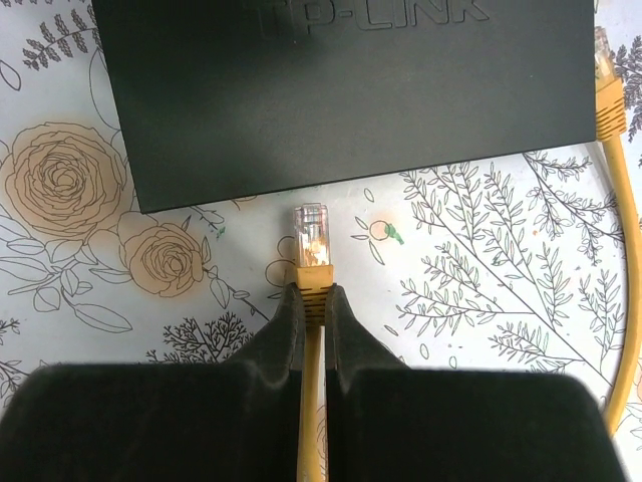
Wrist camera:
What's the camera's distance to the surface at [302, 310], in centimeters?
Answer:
11.7cm
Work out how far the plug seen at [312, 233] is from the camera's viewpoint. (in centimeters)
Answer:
13.7cm
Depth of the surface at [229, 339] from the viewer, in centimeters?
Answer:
15.1cm
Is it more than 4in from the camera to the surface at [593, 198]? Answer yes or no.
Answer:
yes
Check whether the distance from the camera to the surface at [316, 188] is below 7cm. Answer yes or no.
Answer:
no
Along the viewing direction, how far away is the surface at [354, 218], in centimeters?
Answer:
15.4cm
